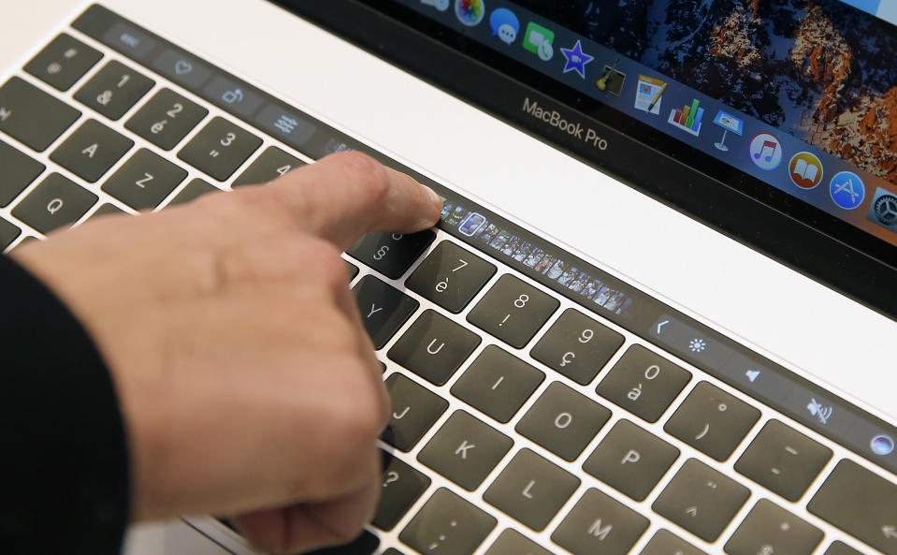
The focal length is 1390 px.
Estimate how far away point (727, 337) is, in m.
0.344
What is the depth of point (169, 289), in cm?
28.5
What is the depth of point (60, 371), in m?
0.258
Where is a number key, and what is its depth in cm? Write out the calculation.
Pixel: (577, 346)
Edges: (532, 349), (622, 343)
Size in the image = √((622 - 532)² + (349 - 343)²) = 90 px
Real size ≈ 2.2 cm
Depth = focal length · real size / size in the image = 1390 · 2.2 / 90 = 34.0 cm
